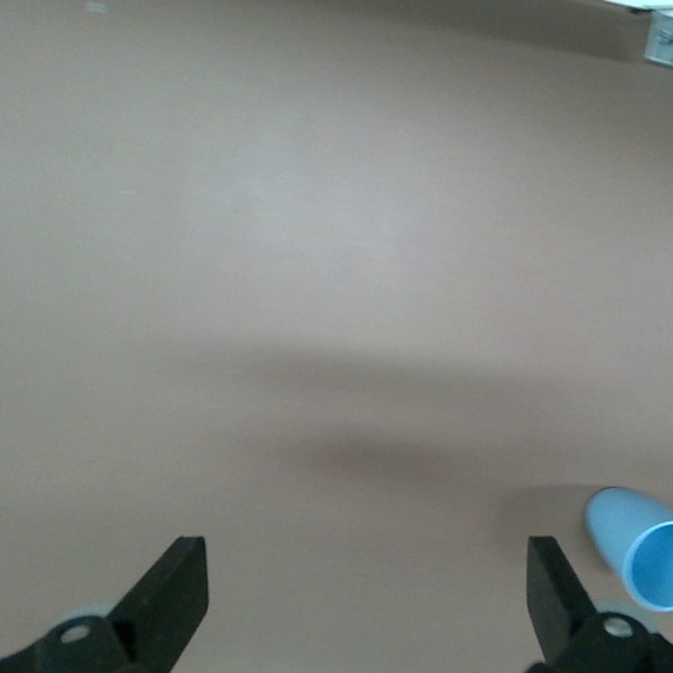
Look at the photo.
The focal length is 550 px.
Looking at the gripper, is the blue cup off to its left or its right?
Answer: right
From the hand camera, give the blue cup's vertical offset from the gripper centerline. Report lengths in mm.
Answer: down: 161 mm
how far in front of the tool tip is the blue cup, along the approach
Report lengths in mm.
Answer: 313 mm
